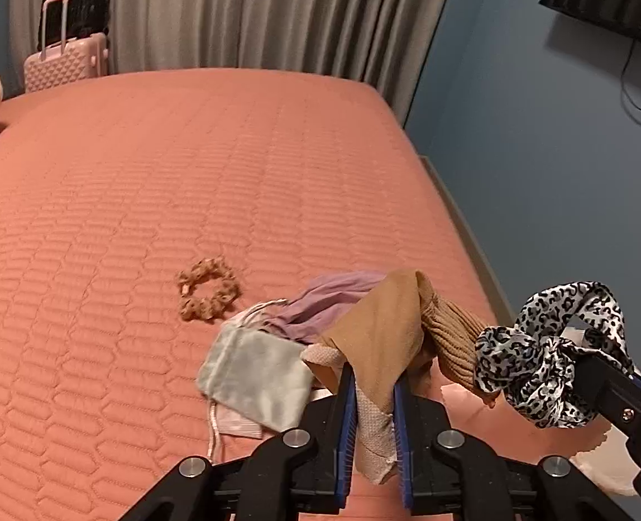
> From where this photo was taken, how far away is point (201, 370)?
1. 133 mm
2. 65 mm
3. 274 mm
3
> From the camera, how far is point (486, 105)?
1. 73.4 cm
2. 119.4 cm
2
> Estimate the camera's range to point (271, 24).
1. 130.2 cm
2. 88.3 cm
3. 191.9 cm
1
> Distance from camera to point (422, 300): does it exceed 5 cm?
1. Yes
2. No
1
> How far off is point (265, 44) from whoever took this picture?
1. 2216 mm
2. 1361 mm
2
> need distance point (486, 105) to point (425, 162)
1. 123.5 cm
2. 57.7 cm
2
